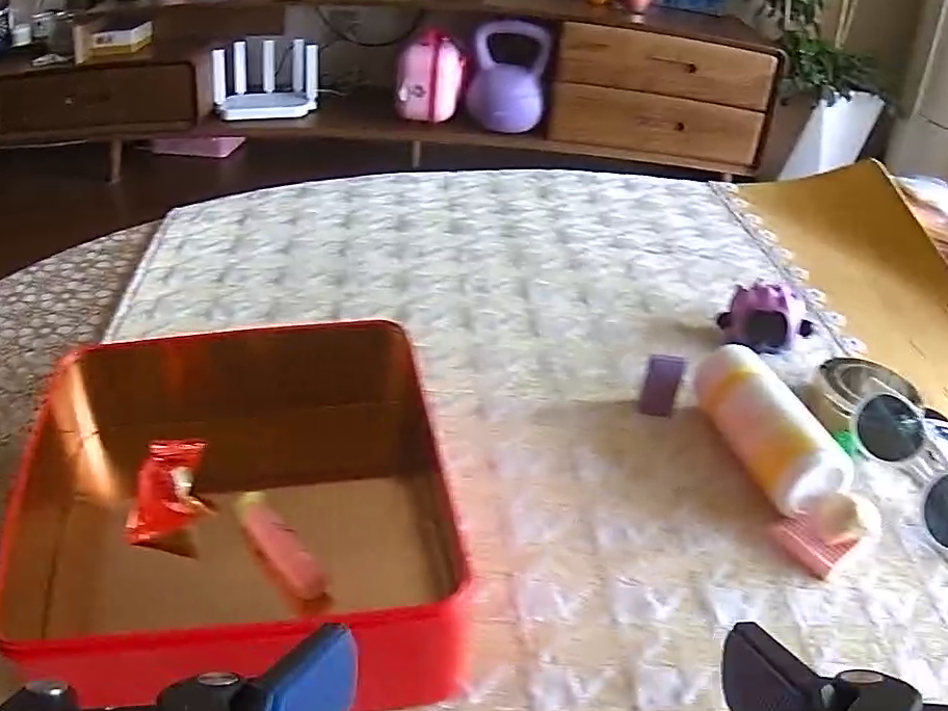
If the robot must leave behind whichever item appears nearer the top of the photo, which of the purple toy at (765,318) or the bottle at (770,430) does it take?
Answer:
The bottle.
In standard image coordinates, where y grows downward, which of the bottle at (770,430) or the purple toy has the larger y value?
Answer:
The bottle.
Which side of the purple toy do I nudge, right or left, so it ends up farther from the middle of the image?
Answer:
Left.
